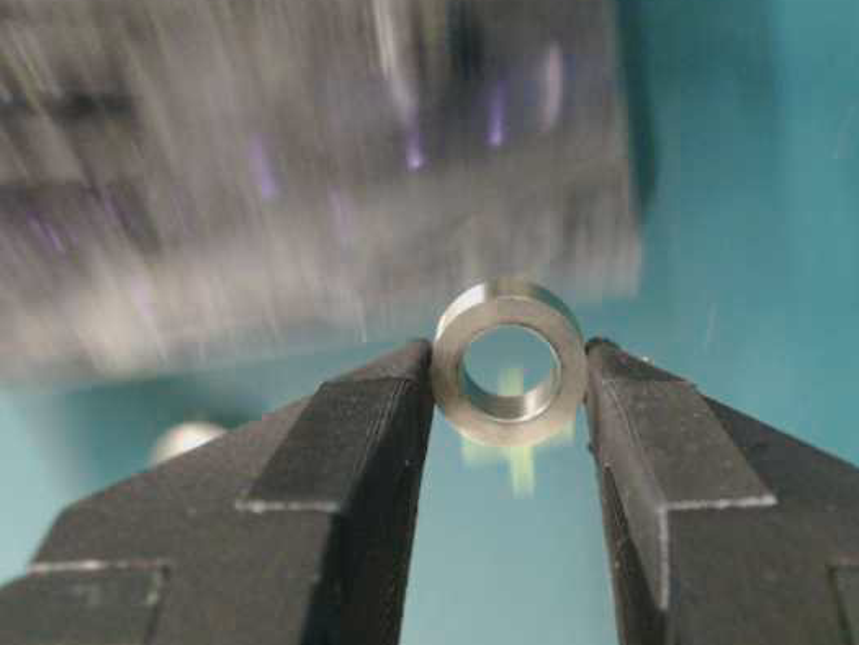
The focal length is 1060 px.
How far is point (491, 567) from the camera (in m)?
0.262
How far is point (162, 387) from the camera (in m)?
0.247
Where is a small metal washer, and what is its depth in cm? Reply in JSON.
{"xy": [503, 421], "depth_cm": 16.6}
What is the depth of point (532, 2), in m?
0.206
